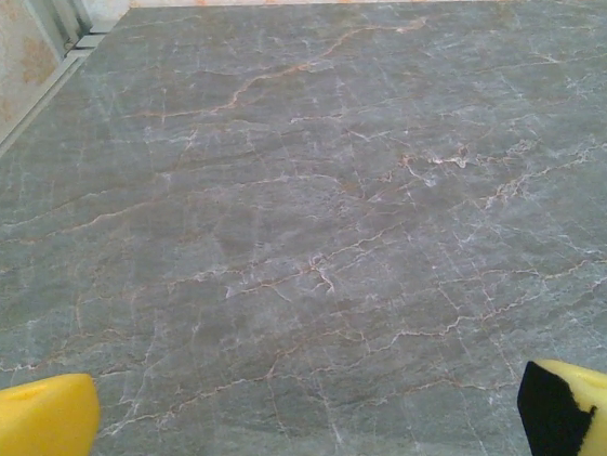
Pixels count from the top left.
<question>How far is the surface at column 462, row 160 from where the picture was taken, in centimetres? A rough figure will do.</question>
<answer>I'd say 25 centimetres.</answer>
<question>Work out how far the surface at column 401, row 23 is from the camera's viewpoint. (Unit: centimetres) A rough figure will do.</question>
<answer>Looks like 36 centimetres.</answer>
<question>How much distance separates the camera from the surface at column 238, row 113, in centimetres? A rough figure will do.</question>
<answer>Estimated at 29 centimetres.</answer>
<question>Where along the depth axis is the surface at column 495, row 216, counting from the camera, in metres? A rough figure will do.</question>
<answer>Looks like 0.22 metres.</answer>
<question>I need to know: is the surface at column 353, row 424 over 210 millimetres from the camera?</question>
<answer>Nope.</answer>
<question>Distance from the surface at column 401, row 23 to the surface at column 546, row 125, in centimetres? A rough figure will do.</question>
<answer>16 centimetres or so.</answer>
